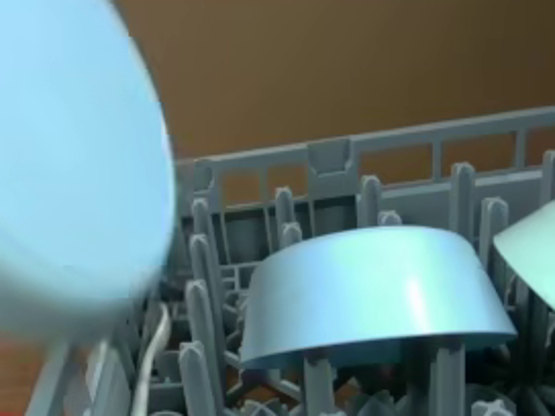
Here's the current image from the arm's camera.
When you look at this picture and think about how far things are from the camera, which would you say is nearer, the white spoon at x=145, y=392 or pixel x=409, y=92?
white spoon at x=145, y=392
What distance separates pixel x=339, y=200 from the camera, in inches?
18.8
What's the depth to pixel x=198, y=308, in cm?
32.8
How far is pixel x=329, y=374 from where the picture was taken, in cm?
29.5
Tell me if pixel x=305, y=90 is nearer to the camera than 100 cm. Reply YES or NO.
YES
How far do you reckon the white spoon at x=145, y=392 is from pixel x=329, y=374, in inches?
4.2
